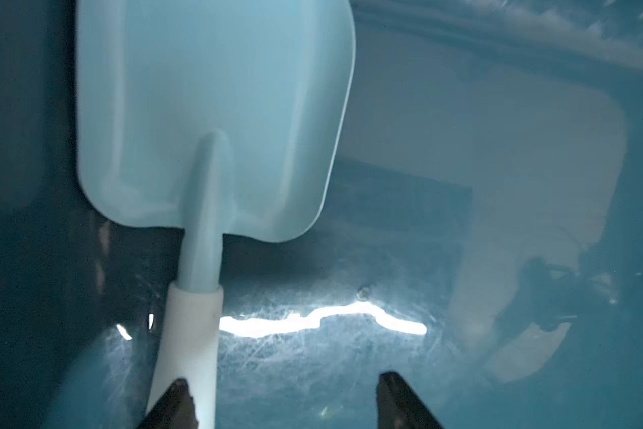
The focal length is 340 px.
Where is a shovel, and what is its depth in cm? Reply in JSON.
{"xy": [216, 28], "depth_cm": 9.4}
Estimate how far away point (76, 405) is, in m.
0.11
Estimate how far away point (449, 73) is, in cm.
11.6
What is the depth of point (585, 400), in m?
0.17
